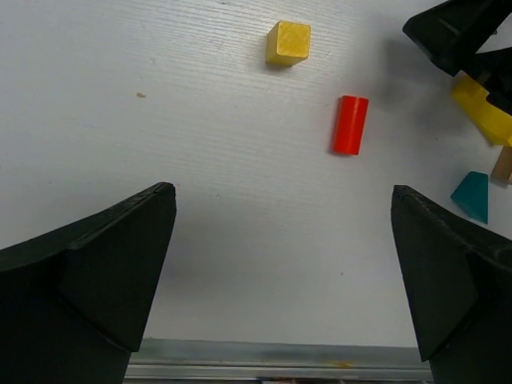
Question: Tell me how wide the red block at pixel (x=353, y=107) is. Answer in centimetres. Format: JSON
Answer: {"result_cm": 2.4}

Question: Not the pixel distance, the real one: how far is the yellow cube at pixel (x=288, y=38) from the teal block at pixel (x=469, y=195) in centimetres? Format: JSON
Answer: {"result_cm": 23.0}

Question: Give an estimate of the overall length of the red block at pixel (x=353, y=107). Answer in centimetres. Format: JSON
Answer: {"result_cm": 5.0}

